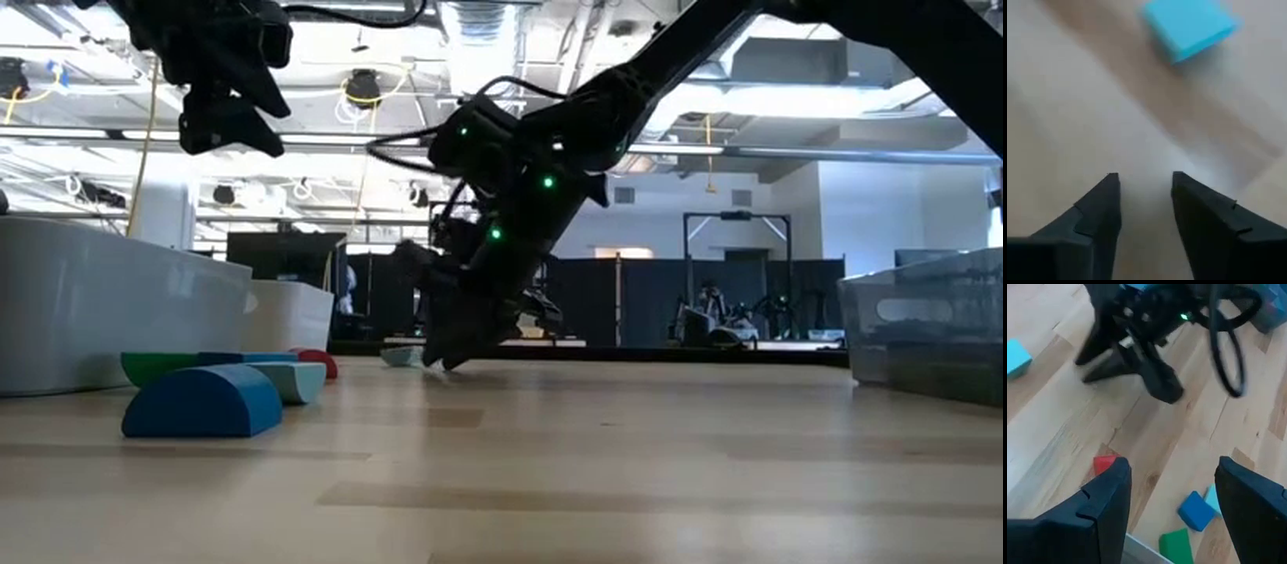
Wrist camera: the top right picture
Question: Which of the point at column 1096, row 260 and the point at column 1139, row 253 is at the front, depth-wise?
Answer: The point at column 1096, row 260.

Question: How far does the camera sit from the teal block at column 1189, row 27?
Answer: About 11.3 centimetres.

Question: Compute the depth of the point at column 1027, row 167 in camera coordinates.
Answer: About 12.5 centimetres.

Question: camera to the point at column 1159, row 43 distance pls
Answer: About 13.6 centimetres.

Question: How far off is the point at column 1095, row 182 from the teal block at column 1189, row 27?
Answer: About 8.2 centimetres.

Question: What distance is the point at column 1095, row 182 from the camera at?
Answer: About 11.8 centimetres.

